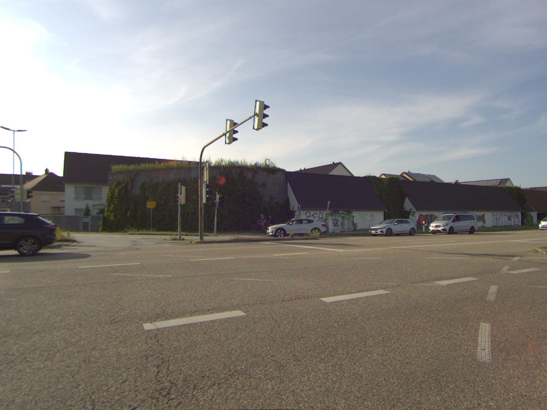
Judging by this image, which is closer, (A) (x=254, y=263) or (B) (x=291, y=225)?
(A) (x=254, y=263)

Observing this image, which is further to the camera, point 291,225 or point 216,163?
point 216,163

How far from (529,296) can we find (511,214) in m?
61.4

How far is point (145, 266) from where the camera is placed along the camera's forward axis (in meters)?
8.52

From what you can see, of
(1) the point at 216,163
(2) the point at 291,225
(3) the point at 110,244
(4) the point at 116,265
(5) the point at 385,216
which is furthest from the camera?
(5) the point at 385,216

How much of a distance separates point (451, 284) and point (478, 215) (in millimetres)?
52338

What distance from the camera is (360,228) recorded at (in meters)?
31.1

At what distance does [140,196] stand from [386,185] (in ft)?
99.9

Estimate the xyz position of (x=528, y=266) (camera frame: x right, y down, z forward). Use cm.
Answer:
(686, 159, 904)

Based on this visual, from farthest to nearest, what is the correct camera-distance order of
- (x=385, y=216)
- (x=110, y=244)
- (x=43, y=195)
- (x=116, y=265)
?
(x=43, y=195) > (x=385, y=216) > (x=110, y=244) > (x=116, y=265)

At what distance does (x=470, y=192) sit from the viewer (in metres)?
52.7

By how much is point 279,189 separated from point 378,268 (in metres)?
27.9

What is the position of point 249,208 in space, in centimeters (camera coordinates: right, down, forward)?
(-244, 31, 3387)

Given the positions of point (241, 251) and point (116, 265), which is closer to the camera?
point (116, 265)

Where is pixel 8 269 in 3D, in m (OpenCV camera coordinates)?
(-6.37, 1.48, 8.06)

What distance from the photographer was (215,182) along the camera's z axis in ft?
108

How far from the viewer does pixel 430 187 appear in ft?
159

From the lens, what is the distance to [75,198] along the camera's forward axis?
42127mm

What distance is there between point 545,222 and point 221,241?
4282cm

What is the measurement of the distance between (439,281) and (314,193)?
29.6m

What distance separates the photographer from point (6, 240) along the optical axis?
11787 millimetres

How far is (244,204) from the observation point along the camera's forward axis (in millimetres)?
33728

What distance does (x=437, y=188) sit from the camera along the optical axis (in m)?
49.3
